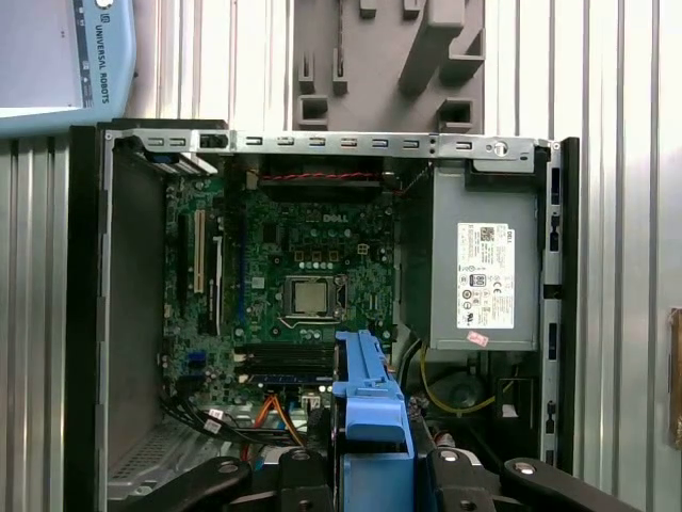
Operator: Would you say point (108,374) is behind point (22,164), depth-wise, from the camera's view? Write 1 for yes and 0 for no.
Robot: 0
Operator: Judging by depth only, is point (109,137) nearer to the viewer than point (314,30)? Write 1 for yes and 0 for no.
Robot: 1
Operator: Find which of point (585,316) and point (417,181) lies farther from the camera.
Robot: point (585,316)
